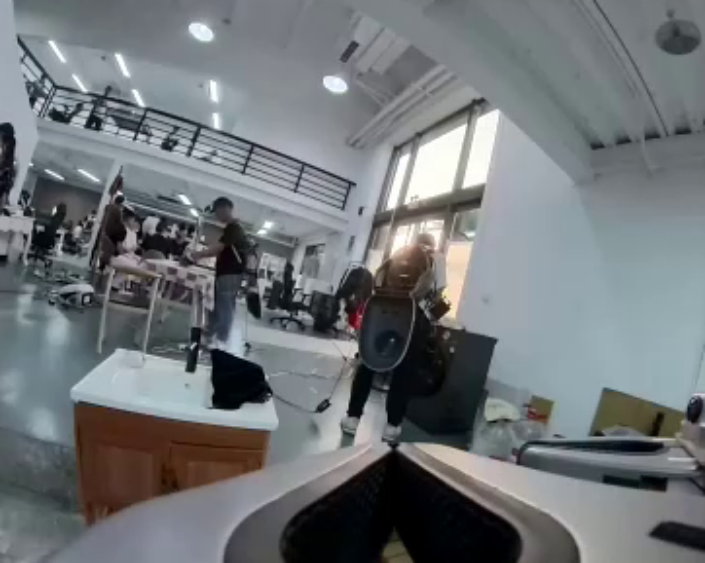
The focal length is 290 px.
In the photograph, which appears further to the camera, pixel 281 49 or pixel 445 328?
pixel 281 49

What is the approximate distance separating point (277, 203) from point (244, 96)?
2.757 metres

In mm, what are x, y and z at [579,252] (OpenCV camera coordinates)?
(1809, -259, 1957)

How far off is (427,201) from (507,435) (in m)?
3.800

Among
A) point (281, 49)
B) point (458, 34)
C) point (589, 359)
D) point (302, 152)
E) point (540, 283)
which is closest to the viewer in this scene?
point (458, 34)

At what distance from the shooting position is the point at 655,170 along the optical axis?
1.442 metres

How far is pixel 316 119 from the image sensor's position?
681.3 cm

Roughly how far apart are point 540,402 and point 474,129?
3957mm

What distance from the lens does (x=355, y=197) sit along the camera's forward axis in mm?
7018

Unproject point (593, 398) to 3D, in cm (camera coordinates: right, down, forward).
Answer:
(167.4, 83.0, 157.7)

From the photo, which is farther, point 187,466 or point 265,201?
point 265,201

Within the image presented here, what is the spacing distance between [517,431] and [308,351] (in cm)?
284.2

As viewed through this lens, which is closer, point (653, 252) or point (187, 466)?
point (187, 466)

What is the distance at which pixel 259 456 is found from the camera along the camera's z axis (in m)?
0.841

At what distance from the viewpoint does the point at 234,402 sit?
924 mm

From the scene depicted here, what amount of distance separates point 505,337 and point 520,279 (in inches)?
22.26

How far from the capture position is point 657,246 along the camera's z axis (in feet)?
4.553

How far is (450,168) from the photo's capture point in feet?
14.238

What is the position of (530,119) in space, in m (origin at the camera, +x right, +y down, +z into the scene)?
(1.151, -1.112, 1.626)

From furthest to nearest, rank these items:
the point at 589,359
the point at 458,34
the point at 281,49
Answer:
the point at 281,49 → the point at 589,359 → the point at 458,34

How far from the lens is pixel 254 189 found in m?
6.289

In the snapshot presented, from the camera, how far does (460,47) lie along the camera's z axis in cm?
131.4

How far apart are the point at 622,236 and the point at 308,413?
8.806ft
